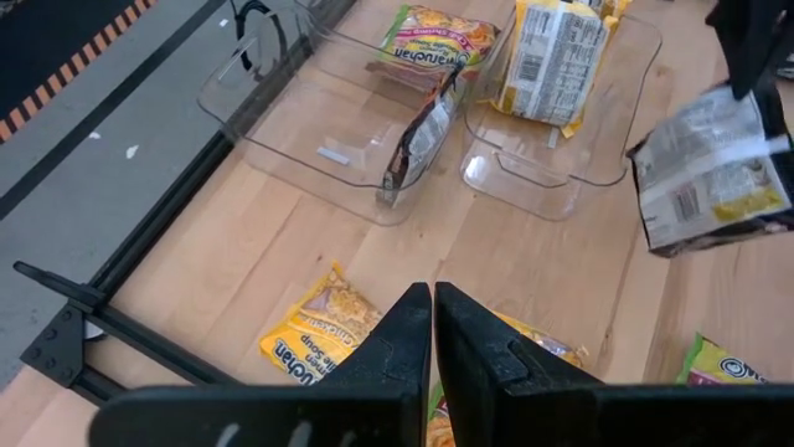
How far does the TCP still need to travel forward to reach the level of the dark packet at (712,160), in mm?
184 millimeters.
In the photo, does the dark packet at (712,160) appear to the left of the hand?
No.
